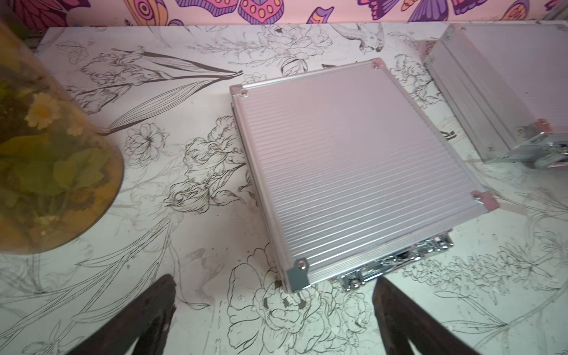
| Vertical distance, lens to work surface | 22.5 cm. |
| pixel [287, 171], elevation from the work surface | 6.2 cm. |
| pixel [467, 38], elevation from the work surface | 6.2 cm. |
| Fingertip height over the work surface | 11.7 cm. |
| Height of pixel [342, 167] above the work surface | 6.1 cm. |
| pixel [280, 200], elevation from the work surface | 6.2 cm. |
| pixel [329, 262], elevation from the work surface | 6.2 cm. |
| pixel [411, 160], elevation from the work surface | 6.2 cm. |
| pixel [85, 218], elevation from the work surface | 0.0 cm. |
